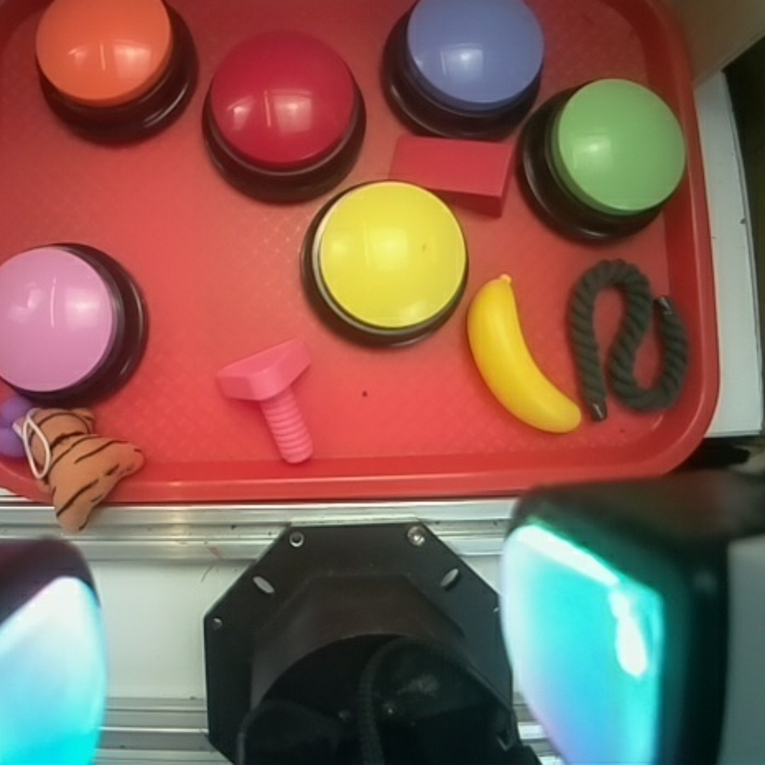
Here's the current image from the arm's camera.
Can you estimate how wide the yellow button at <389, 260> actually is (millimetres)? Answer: 79 mm.
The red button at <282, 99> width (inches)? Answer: 2.9 in.
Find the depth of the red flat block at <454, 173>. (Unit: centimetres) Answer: 27.9 cm.
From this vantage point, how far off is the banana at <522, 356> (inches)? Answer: 11.0 in.
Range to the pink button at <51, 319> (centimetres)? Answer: 25.5 cm.
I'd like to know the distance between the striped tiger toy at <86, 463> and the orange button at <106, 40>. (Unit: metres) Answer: 0.209 m.
